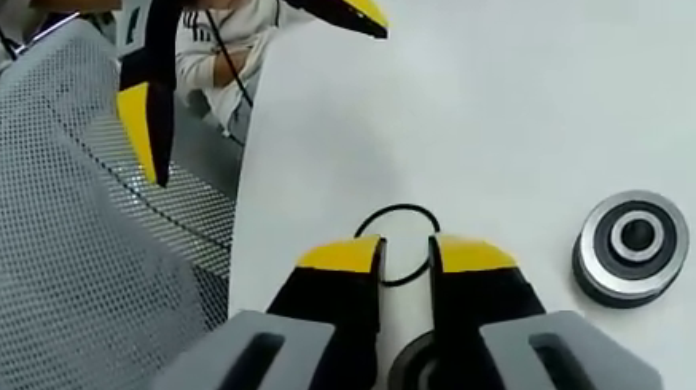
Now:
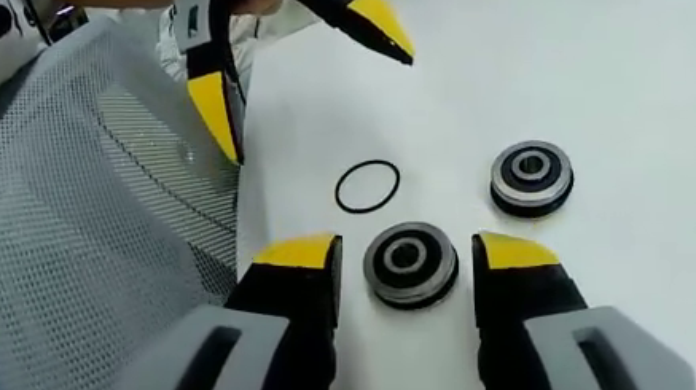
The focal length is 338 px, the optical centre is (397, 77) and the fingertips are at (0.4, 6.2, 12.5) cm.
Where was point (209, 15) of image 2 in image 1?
[148, 16]
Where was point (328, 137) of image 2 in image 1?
[325, 142]
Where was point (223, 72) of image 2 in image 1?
[153, 82]
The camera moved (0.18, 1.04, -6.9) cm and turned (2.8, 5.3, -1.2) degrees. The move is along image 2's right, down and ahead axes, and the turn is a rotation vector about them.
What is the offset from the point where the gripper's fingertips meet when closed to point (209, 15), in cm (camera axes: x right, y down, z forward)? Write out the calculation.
In image 1: (148, 16)
Lens distortion: too large to triangulate
Depth by eye ≈ 17.1 cm
Right of the camera ≈ -10.8 cm
Down from the camera ≈ -3.6 cm
From the fingertips = (right, down, depth) - fingertips = (-10.8, -3.6, 17.1) - (0.4, 6.2, 12.5) = (-11.2, -9.8, 4.6) cm
If I closed now, would that point be between the fingertips? no
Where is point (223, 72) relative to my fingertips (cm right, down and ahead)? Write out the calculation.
In image 1: (153, 82)
Lens distortion: too large to triangulate
Depth by eye ≈ 15.5 cm
Right of the camera ≈ -8.8 cm
Down from the camera ≈ -0.3 cm
From the fingertips = (right, down, depth) - fingertips = (-8.8, -0.3, 15.5) - (0.4, 6.2, 12.5) = (-9.2, -6.5, 3.0) cm
If I closed now, would that point be between the fingertips? no
